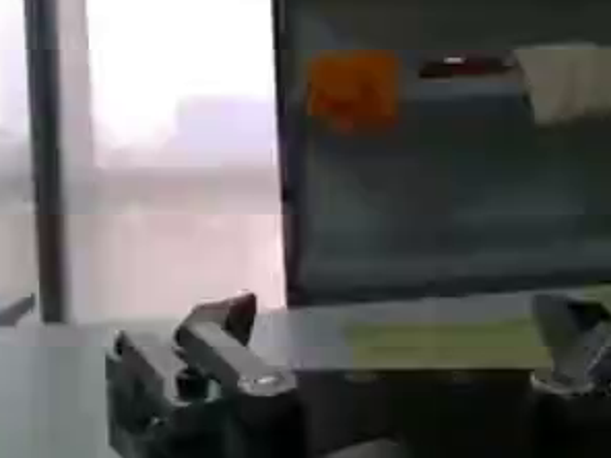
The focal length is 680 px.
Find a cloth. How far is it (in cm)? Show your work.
Location: (570, 73)
Edge pixels: (565, 45), (573, 121)
Size in pixels = √((573 − 565)² + (121 − 45)²) = 76 px
True size ≈ 15.5 cm
Distance from the camera = focal length × true size ÷ size in pixels = 680 × 15.5 ÷ 76 = 138.7 cm
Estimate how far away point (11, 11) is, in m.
1.911
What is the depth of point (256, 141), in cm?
188.4
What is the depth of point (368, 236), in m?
1.625
